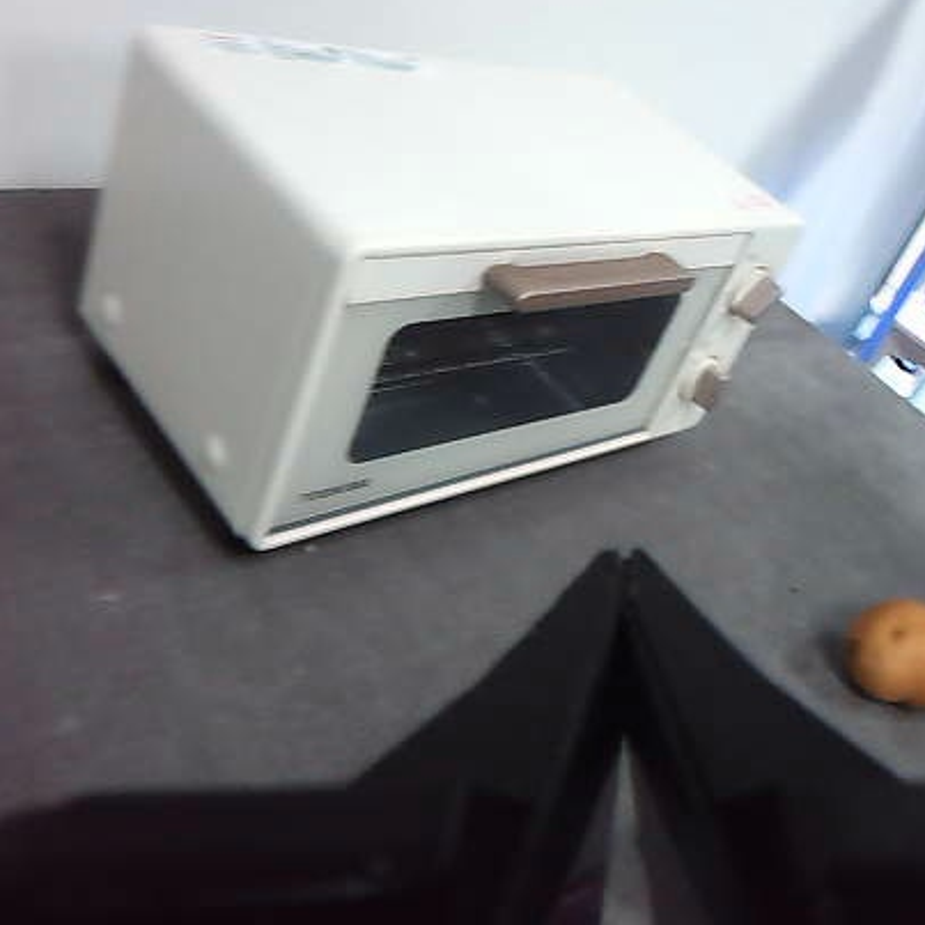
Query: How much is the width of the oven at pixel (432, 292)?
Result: Around 27.6 cm
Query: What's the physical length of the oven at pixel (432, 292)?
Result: Around 40.4 cm
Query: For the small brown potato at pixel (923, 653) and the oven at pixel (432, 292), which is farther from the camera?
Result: The small brown potato
